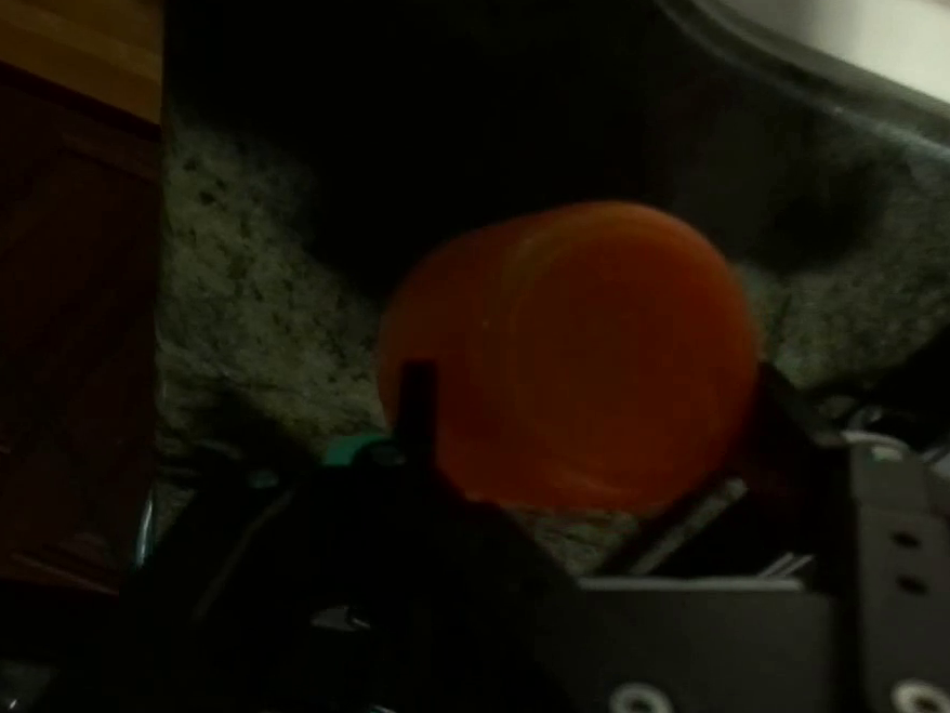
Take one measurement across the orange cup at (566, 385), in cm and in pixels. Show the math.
Physical size ≈ 5.5 cm
Edge pixels: (560, 508), (575, 205)
Apparent size = √((575 − 560)² + (508 − 205)²) = 303 px
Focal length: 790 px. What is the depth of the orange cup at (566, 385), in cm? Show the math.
Depth = focal length × physical size / apparent size = 790 × 5.5 / 303 = 14.3 cm
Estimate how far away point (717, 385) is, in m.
0.140
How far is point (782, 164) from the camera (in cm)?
20.7
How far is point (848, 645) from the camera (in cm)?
8.0
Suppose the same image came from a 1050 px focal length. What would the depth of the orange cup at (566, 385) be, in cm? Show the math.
Depth = focal length × physical size / apparent size = 1050 × 5.5 / 303 = 19.1 cm
